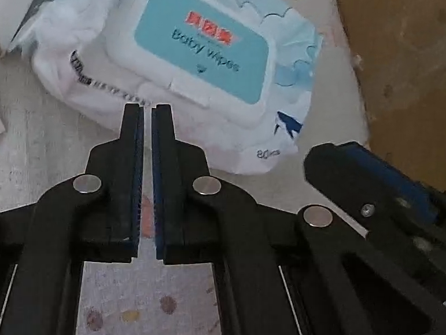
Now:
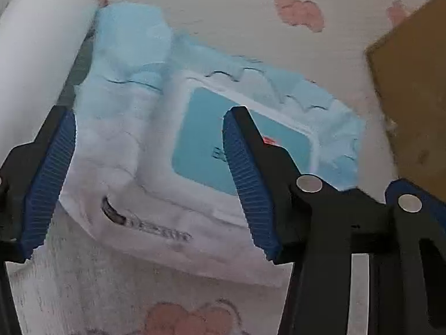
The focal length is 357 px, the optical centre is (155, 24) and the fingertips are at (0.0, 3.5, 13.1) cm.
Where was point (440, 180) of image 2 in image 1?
[404, 113]
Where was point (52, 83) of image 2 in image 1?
out of view
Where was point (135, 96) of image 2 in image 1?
out of view
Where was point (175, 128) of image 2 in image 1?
[140, 9]
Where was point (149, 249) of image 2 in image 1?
[110, 109]
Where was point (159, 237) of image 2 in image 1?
[120, 99]
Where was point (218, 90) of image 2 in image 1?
out of view
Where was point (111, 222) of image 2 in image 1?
[77, 82]
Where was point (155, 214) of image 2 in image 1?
[117, 79]
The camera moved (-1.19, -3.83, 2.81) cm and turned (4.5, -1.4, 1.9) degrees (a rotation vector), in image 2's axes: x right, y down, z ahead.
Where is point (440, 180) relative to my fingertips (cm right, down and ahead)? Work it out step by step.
In image 1: (404, 113)
Lens distortion: too large to triangulate
Depth by eye ≈ 19.0 cm
Right of the camera ≈ 22.2 cm
Down from the camera ≈ 12.2 cm
Offset = (right, down, depth) - fingertips = (22.2, 12.2, 19.0) - (0.0, 3.5, 13.1) = (22.2, 8.7, 5.9) cm
Would the fingertips close on that exact spot? no
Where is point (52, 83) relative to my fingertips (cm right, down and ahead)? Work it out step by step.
In image 1: out of view, so can't triangulate
Depth by eye ≈ 14.6 cm
Right of the camera ≈ -4.4 cm
Down from the camera ≈ 2.5 cm
Offset = (right, down, depth) - fingertips = (-4.4, 2.5, 14.6) - (0.0, 3.5, 13.1) = (-4.4, -1.0, 1.5) cm
Would the fingertips close on that exact spot? no
